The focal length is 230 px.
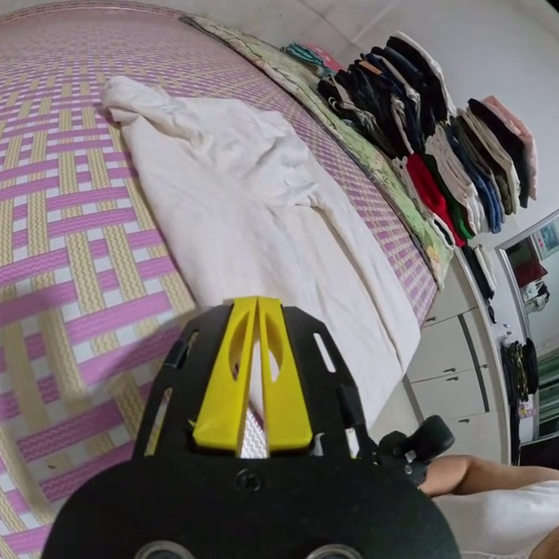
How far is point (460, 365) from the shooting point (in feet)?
4.15

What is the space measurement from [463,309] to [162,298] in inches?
65.84

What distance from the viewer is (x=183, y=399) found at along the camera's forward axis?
6.5 centimetres

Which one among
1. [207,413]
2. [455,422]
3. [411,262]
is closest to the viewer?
[207,413]

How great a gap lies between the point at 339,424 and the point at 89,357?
0.404 ft

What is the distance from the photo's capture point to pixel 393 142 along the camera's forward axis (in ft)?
2.62

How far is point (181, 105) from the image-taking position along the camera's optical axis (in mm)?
205

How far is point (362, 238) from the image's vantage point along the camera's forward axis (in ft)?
1.03

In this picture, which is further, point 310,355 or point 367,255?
point 367,255

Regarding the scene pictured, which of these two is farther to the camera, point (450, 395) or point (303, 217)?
point (450, 395)

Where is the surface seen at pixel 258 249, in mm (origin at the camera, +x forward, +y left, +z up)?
(186, 16, 24)

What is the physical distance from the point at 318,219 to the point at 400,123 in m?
0.81

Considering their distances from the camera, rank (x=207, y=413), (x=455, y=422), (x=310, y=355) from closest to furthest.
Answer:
(x=207, y=413), (x=310, y=355), (x=455, y=422)

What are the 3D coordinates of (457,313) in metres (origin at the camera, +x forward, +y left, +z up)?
(1.257, -1.157, -0.192)

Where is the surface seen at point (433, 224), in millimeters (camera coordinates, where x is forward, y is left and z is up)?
(613, -466, 172)

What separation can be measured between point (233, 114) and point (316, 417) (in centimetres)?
32.5

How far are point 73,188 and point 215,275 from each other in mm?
132

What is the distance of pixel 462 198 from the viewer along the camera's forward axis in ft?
1.73

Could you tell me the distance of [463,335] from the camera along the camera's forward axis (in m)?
1.24

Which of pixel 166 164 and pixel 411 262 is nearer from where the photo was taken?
pixel 166 164

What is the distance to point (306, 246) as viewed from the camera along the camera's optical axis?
0.779ft

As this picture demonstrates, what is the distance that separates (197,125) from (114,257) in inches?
6.43

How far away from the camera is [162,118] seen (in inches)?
6.95
